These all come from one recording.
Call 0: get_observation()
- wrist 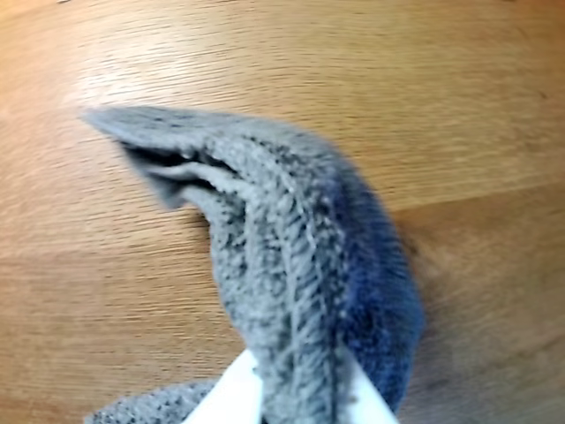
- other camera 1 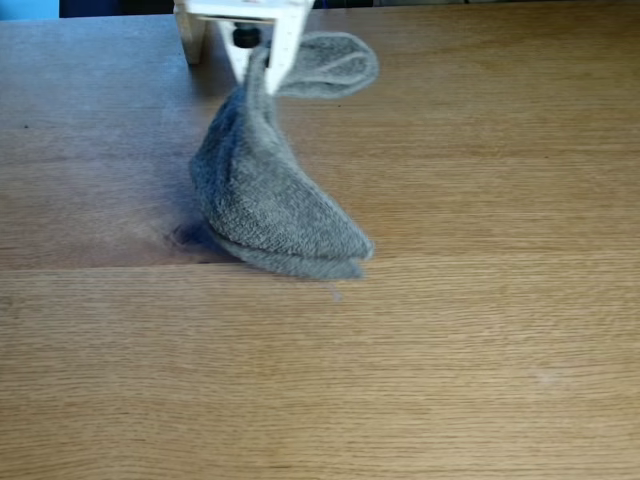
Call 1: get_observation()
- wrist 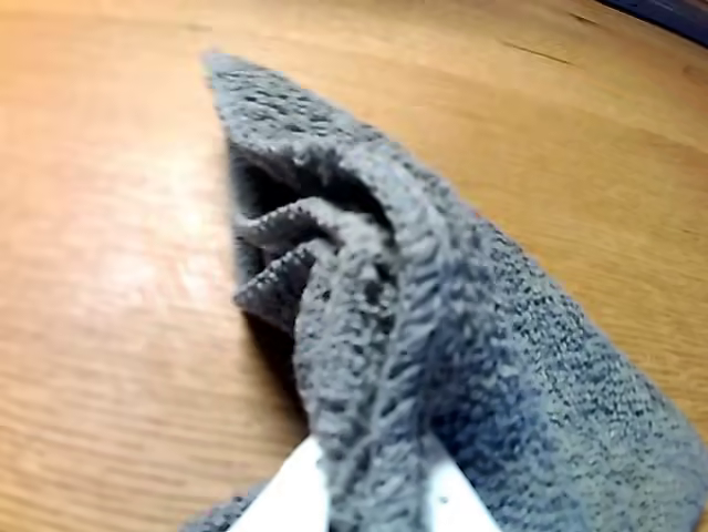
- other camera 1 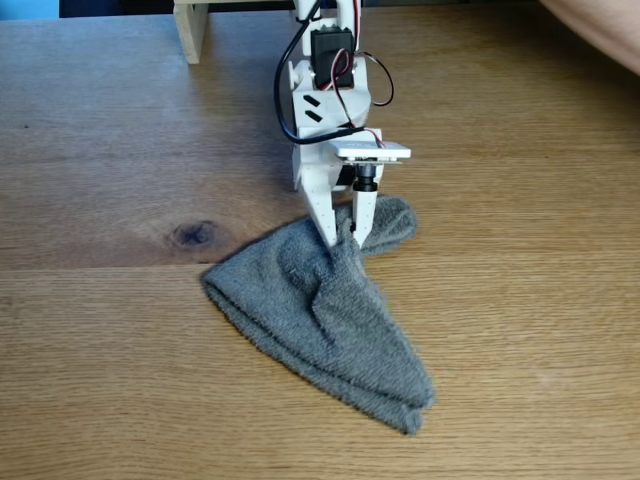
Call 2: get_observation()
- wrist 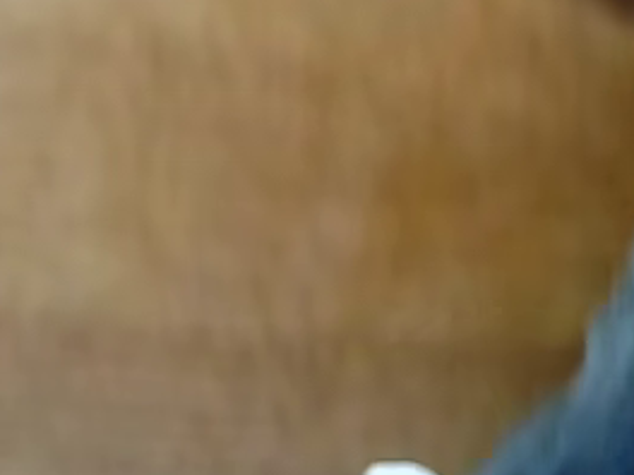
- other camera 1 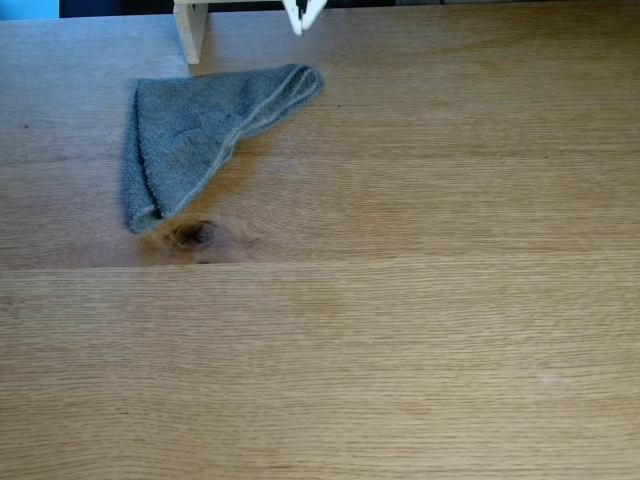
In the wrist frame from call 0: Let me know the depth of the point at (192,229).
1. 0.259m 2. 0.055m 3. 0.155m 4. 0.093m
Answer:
3. 0.155m
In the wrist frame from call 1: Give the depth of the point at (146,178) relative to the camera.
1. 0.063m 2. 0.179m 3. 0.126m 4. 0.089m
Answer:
2. 0.179m
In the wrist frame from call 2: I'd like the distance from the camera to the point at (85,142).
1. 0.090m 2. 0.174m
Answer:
2. 0.174m
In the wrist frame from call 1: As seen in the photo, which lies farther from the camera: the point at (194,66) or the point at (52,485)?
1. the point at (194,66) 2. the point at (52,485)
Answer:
1. the point at (194,66)
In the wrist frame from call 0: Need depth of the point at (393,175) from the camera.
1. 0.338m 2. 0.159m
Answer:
2. 0.159m
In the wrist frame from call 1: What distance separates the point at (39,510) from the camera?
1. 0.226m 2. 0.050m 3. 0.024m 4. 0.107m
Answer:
4. 0.107m
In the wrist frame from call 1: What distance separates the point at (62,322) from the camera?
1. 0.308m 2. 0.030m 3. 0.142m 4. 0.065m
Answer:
3. 0.142m
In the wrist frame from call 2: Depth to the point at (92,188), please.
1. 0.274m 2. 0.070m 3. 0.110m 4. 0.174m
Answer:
4. 0.174m
